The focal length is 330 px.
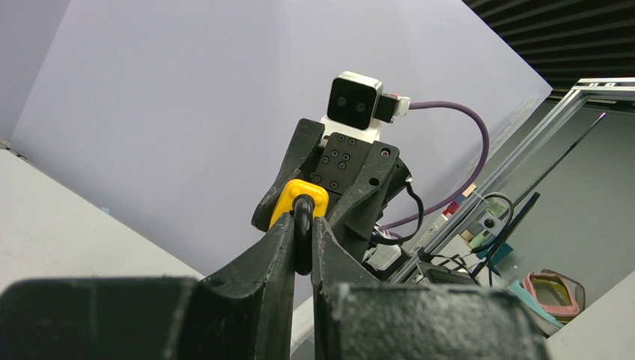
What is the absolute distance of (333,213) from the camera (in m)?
0.20

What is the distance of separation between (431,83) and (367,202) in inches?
25.45

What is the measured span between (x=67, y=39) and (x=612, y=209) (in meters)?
3.32

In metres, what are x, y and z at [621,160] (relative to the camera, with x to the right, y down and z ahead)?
(2.489, -0.194, 2.606)

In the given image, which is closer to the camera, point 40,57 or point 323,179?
point 323,179

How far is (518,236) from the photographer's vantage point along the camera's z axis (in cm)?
298.8

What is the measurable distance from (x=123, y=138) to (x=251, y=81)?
1.187 feet

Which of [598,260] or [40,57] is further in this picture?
[598,260]

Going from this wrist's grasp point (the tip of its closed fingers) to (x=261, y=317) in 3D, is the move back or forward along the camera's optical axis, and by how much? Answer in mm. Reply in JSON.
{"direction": "back", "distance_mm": 93}

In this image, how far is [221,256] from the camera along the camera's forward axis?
2.995ft

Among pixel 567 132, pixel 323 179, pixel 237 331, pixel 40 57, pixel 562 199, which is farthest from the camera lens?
pixel 567 132

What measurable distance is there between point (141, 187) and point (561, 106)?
41.13 inches

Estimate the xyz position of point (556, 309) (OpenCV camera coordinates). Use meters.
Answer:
(1.664, 0.863, 2.211)

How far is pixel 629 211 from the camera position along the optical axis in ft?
7.58

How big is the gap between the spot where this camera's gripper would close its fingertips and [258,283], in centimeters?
7.7

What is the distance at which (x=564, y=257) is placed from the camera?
8.167 feet

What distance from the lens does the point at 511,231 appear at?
63.1 centimetres

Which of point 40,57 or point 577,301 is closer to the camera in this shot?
point 40,57

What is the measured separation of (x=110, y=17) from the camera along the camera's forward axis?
2.414ft

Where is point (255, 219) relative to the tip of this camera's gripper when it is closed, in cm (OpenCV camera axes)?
(-2.9, 0.3, 3.4)

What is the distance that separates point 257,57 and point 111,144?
0.44 m

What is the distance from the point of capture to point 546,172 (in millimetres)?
3102

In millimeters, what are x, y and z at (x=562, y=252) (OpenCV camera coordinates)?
(1953, 539, 2533)

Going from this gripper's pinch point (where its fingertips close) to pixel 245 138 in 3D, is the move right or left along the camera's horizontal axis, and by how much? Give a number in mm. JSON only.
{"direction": "left", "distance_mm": 172}

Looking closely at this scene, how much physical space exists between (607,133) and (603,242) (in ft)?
3.80

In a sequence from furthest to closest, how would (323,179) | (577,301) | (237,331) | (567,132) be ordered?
(567,132) > (577,301) > (323,179) > (237,331)

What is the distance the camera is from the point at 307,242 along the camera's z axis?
0.13 metres
